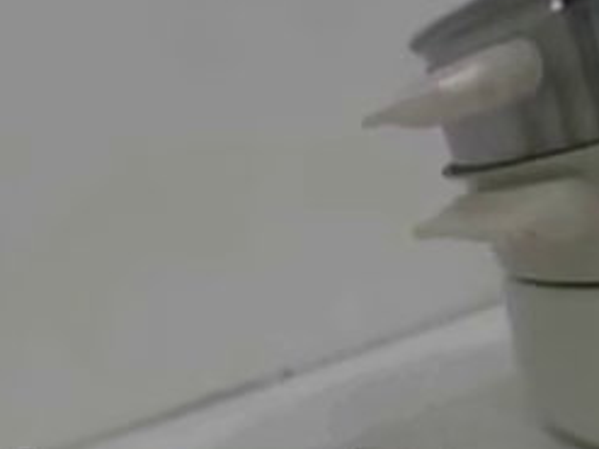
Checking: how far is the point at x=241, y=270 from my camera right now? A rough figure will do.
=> 0.72 metres
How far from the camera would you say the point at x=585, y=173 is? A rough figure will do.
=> 0.34 metres
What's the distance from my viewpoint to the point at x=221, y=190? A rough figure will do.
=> 0.72 metres
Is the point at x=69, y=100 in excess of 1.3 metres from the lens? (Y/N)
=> N
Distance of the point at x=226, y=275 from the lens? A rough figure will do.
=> 0.72 metres
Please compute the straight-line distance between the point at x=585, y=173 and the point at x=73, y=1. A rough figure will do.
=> 0.50 metres
